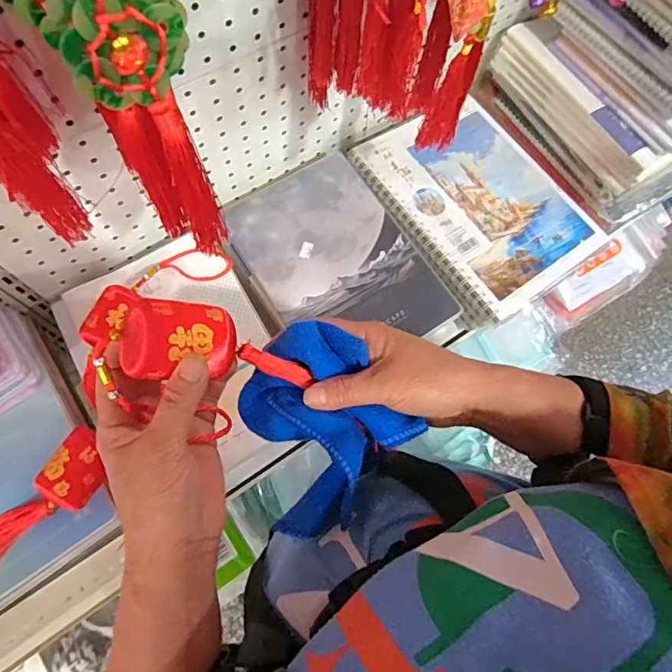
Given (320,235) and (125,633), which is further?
(320,235)

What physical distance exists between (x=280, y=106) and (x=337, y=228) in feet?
0.489

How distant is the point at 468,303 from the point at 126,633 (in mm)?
468

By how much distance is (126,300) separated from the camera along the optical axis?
1.661 ft

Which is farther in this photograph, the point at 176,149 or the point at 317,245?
the point at 317,245

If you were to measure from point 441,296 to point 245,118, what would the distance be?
0.947 ft

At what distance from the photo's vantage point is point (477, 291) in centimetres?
59.6

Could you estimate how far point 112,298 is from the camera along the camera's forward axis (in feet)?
1.645

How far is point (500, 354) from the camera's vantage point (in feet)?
2.707

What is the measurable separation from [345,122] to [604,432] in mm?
465

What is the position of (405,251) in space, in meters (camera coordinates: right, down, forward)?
(0.081, -0.102, 0.595)

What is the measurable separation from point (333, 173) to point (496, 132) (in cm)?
24.7

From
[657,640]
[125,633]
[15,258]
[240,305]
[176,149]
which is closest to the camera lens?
[657,640]

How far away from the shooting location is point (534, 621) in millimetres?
234

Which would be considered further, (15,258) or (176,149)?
(15,258)

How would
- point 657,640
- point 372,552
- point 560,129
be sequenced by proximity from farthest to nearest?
point 560,129
point 372,552
point 657,640

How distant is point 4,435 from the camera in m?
0.491

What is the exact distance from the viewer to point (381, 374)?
344mm

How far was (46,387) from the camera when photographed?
0.499 meters

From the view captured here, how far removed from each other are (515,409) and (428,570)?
0.439 ft

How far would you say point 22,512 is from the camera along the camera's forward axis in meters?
0.468

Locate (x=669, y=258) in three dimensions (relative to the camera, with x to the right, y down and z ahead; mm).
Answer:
(981, -237, 1521)

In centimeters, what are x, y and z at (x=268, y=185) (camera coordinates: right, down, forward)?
(-8.5, -19.1, 62.0)
